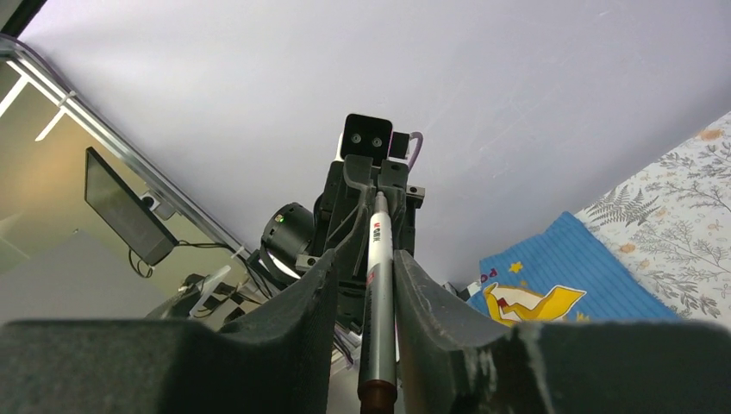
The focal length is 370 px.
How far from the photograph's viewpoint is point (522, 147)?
29.03 inches

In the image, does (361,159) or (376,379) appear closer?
(376,379)

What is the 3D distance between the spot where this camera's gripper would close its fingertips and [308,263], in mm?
116

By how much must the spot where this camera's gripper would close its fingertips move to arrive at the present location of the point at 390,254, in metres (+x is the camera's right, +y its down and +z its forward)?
(0.010, -0.001, 0.001)

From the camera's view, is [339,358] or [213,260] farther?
[339,358]

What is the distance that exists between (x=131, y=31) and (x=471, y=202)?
2.349 ft

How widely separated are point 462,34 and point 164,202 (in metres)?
0.666

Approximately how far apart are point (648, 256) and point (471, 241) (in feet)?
1.072

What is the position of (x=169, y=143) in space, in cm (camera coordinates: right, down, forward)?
(-39.6, -13.4, 73.5)

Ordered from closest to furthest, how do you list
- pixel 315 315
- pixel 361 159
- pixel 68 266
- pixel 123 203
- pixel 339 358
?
pixel 315 315 < pixel 361 159 < pixel 123 203 < pixel 339 358 < pixel 68 266

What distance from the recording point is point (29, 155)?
1.498 meters

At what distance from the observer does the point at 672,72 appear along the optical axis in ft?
2.245

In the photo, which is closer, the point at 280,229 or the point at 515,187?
the point at 280,229

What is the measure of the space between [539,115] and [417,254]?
37.5 cm

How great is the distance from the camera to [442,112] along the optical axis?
709 mm

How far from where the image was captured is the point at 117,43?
2.178ft

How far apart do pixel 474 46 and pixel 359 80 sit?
8.43 inches

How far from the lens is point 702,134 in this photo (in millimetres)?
661

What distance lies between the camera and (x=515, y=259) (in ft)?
2.382

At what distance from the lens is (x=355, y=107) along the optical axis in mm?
705

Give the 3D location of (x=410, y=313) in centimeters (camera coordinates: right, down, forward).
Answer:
(1.0, 2.5, 9.0)

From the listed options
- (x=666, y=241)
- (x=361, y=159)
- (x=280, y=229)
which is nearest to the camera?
(x=361, y=159)

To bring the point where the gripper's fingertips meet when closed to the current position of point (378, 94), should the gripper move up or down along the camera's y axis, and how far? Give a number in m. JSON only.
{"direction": "up", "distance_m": 0.236}

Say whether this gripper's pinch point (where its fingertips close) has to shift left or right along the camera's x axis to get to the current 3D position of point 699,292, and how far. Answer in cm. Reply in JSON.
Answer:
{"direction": "right", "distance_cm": 42.6}

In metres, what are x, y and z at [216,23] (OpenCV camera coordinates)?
(-0.268, -0.330, 0.650)

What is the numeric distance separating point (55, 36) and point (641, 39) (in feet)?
3.449

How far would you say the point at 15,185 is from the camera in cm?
155.1
